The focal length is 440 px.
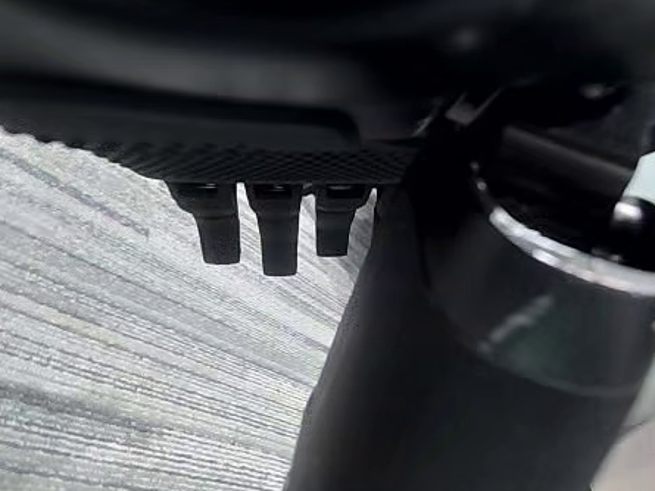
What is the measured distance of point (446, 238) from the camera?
0.203ft

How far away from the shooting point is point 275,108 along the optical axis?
0.204 ft

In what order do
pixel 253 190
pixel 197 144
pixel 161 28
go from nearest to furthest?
pixel 161 28 < pixel 197 144 < pixel 253 190

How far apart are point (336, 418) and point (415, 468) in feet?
0.051

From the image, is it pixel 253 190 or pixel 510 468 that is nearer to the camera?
pixel 510 468

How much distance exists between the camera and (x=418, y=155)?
70 millimetres

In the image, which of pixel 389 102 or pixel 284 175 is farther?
pixel 284 175

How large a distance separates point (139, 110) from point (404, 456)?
0.206 feet

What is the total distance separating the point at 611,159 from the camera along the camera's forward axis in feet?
0.198

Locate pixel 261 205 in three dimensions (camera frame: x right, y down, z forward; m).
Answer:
(-0.021, -0.013, 0.139)

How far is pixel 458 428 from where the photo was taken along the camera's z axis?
63mm

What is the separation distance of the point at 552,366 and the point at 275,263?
5.69 inches

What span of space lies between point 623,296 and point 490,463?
0.095ft

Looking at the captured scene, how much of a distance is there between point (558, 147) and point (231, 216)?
0.350 feet

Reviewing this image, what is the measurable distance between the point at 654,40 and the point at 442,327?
44mm

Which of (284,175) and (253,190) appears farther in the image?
(253,190)

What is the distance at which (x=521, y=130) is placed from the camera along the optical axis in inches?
2.46

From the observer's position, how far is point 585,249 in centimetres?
6.3

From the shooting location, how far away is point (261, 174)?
0.091 metres

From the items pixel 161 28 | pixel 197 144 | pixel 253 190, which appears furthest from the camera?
pixel 253 190

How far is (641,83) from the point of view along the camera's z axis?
0.061 metres

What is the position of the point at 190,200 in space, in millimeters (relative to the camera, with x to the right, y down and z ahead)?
(-38, -12, 124)

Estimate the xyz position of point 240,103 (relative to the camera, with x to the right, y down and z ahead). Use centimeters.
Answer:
(-1.2, -2.0, 6.2)
